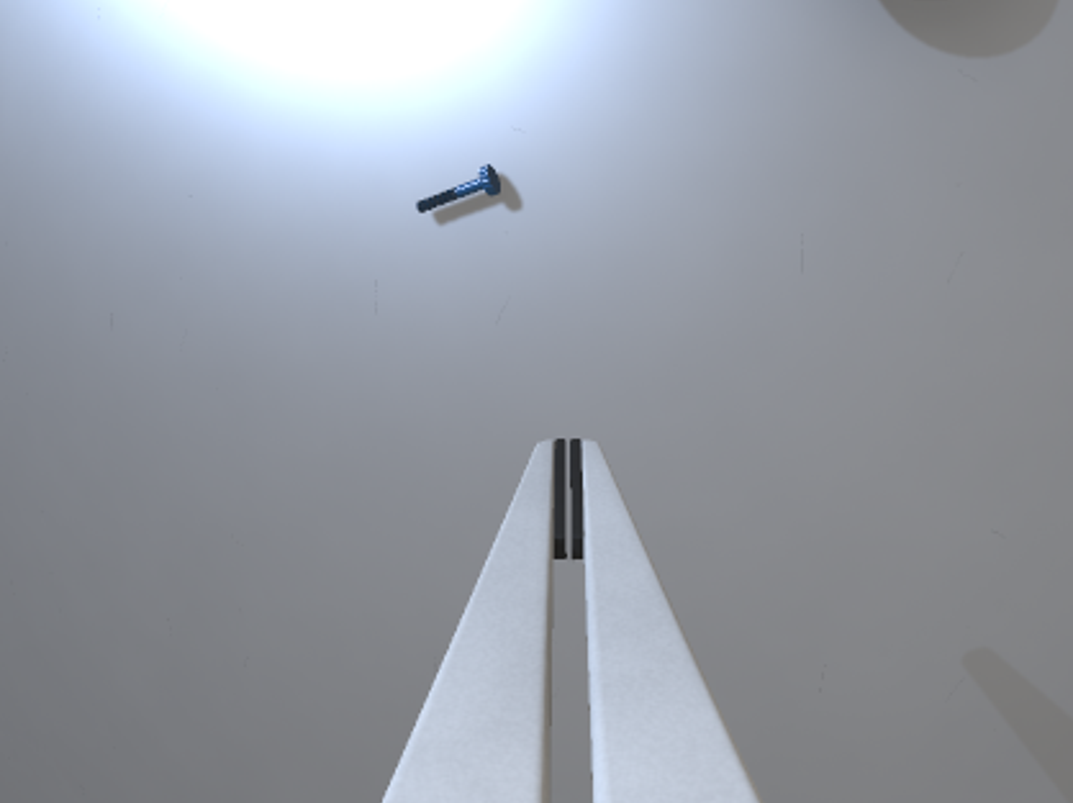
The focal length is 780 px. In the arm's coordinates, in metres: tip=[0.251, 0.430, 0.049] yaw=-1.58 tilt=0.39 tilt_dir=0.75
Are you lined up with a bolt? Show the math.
Bolt: pixel (463, 191)
Spot straight below the gripper: (671, 354)
Offset right in the image ≈ -0.079 m
Offset up in the image ≈ 0.061 m
Image right, in the arm's axes = (cos(yaw), sin(yaw)) = (cos(-1.58), sin(-1.58)) = (-0.009, -1.000)
Image up, in the arm's axes = (-sin(yaw), cos(yaw)) = (1.000, -0.009)
Move = offset right × image right + offset up × image up = -0.079 × (-0.009, -1.000) + 0.061 × (1.000, -0.009) = (0.062, 0.078) m
New position = tip + move = (0.251, 0.430) + (0.062, 0.078) = (0.313, 0.508) m
Length of the move = √(0.062² + 0.078²) = 0.100 m
Lined up (within 0.02 m)? 0.100 ≥ 0.02, so no
